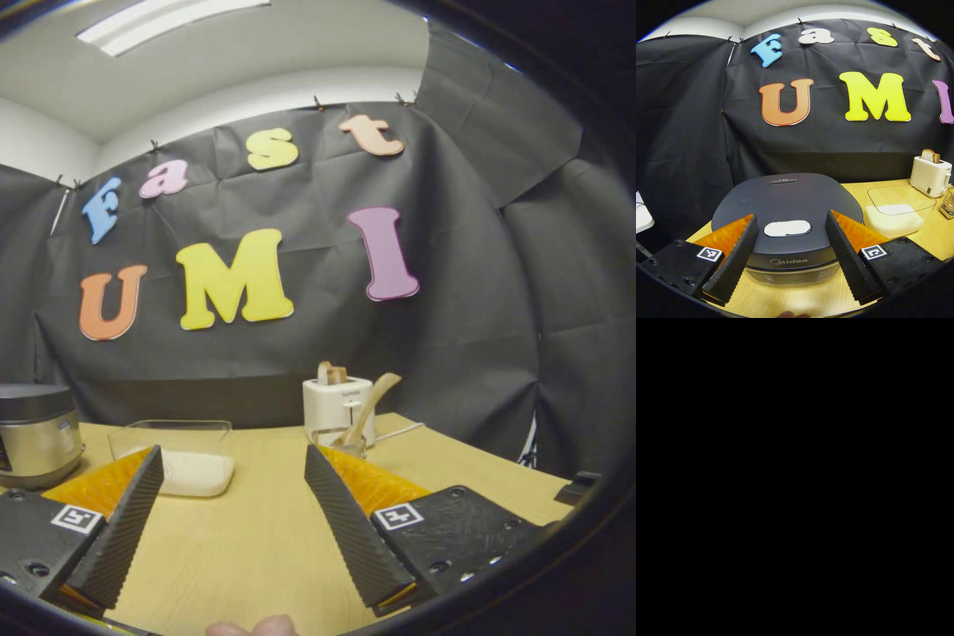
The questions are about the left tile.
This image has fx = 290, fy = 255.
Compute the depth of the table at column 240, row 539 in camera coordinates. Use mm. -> 233
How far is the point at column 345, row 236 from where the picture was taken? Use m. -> 0.836
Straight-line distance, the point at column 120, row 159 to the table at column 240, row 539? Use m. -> 2.332
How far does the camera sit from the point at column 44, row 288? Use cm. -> 84.7
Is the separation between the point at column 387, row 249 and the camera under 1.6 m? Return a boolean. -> true
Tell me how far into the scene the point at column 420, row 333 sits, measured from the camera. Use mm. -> 789
